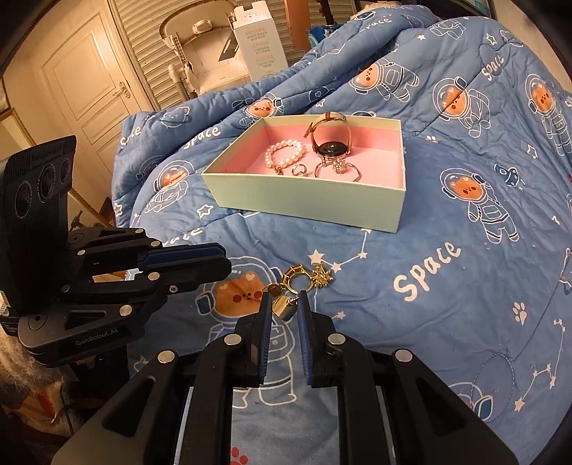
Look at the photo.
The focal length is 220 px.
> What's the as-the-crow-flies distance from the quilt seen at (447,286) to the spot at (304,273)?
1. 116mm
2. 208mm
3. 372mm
1
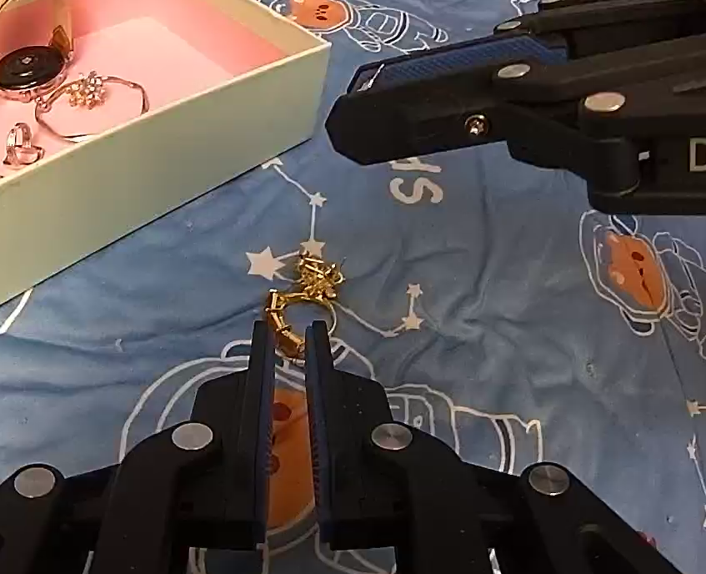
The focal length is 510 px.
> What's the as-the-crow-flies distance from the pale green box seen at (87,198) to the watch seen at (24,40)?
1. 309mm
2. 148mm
2
